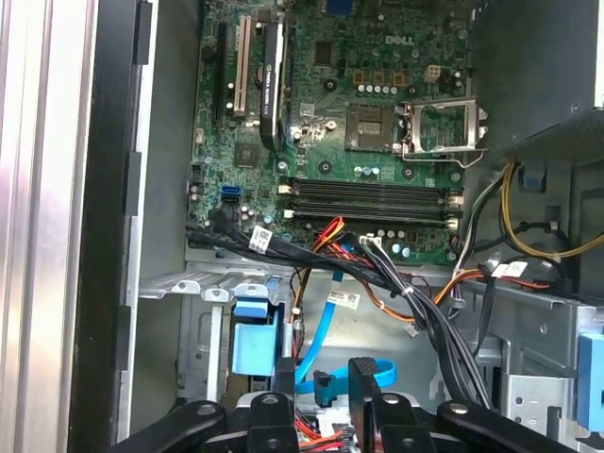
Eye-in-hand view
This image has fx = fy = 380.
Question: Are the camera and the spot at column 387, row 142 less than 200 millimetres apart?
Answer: No

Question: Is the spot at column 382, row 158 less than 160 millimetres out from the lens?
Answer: No

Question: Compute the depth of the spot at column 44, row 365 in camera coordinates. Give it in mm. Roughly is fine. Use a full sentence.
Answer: The depth of the spot at column 44, row 365 is 352 millimetres.

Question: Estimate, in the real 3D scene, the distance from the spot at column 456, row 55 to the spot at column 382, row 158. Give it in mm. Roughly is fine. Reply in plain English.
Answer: Straight-line distance, the spot at column 456, row 55 to the spot at column 382, row 158: 117 millimetres.

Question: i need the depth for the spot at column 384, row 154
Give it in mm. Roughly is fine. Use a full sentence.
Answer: The spot at column 384, row 154 sits 337 millimetres from the camera.

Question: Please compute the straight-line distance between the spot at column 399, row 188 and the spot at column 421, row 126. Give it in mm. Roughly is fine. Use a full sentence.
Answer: The actual distance between the spot at column 399, row 188 and the spot at column 421, row 126 is close to 61 millimetres.

